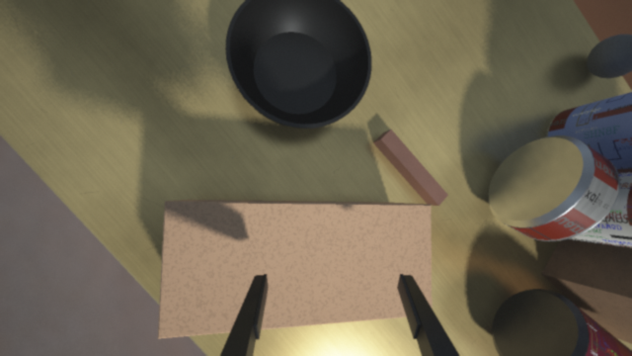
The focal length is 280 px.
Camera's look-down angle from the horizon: 77°
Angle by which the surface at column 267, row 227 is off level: 0°
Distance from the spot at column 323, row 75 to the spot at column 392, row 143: 8.3 centimeters
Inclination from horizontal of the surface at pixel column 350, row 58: 58°
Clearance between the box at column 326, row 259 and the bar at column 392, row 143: 2.6 centimeters
